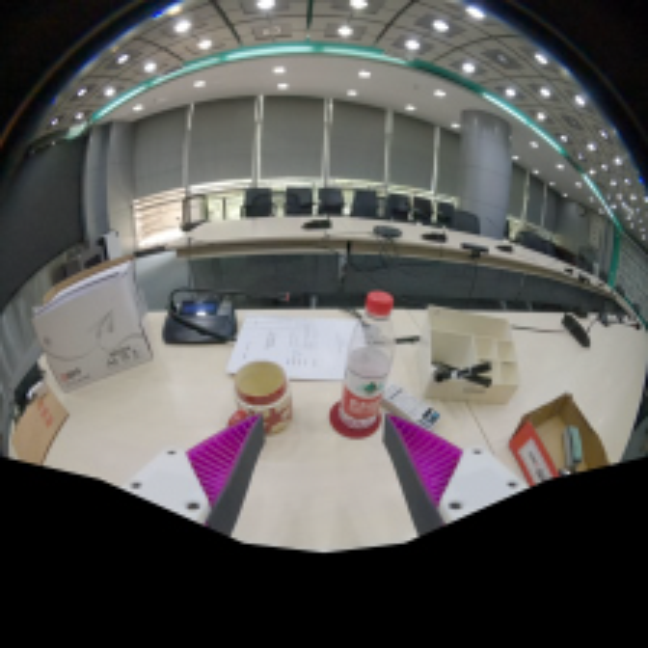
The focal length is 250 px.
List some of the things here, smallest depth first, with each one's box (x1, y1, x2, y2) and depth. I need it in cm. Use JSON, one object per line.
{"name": "clear plastic bottle", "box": [333, 292, 393, 437], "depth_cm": 30.2}
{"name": "red round coaster", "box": [330, 402, 382, 440], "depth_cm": 40.4}
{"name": "beige compartment organizer", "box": [419, 307, 518, 405], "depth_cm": 48.3}
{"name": "white paper sheet", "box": [229, 318, 356, 382], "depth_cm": 55.6}
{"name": "black office chair", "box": [448, 211, 480, 234], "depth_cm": 285.4}
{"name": "black office chair", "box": [240, 188, 275, 217], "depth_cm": 396.4}
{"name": "black office chair", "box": [284, 188, 312, 217], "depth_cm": 414.8}
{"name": "black office chair", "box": [350, 191, 379, 220], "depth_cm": 445.6}
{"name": "black office chair", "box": [318, 188, 344, 214], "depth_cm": 446.3}
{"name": "black office chair", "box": [385, 194, 411, 223], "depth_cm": 477.8}
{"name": "black office chair", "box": [414, 197, 434, 226], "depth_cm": 506.0}
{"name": "black office chair", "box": [437, 202, 454, 226], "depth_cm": 507.6}

